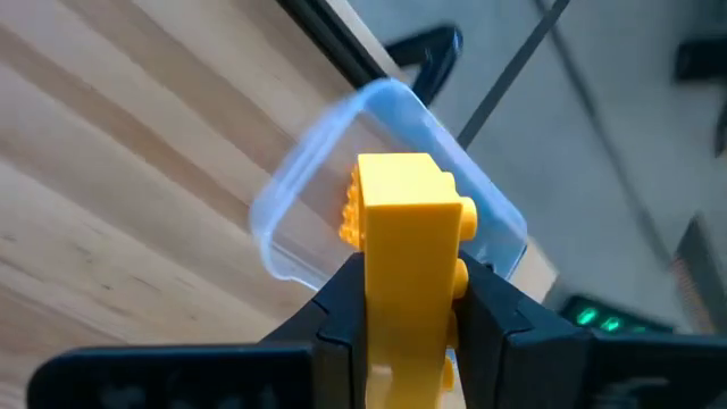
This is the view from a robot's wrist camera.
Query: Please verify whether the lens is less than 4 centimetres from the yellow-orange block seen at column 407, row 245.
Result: no
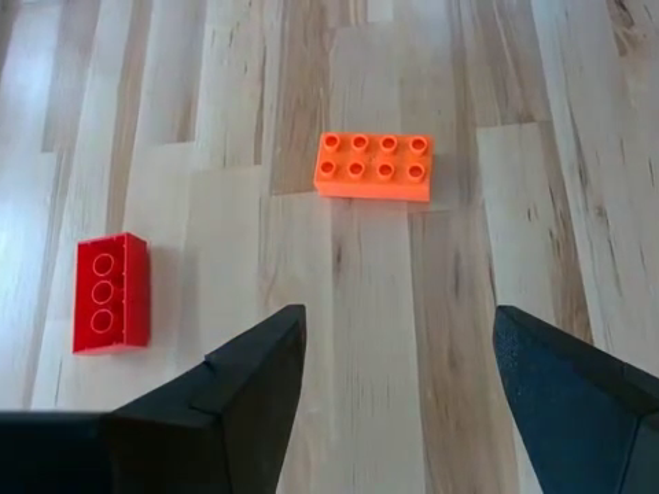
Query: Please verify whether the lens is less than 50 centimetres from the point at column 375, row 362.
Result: yes
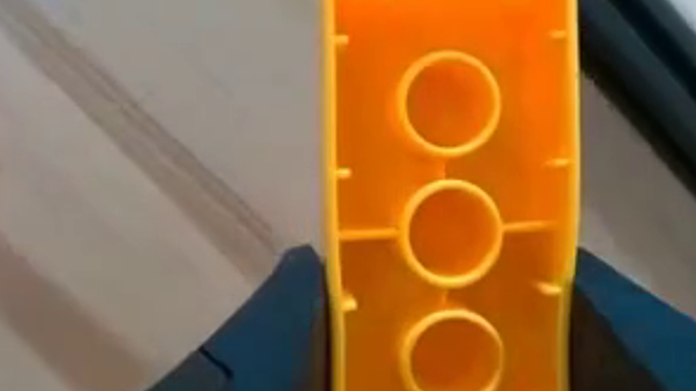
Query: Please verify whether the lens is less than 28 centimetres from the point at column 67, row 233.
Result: yes
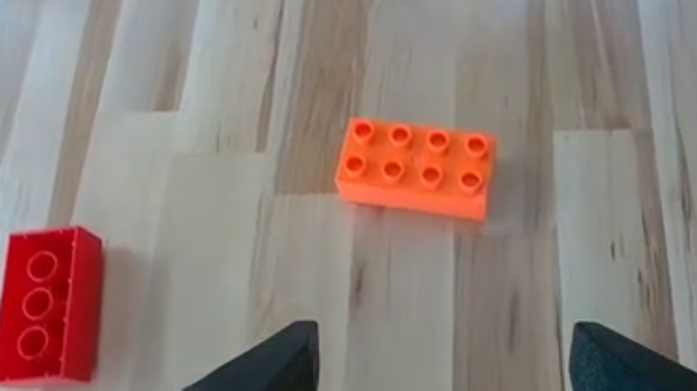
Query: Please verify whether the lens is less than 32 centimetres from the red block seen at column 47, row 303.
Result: yes
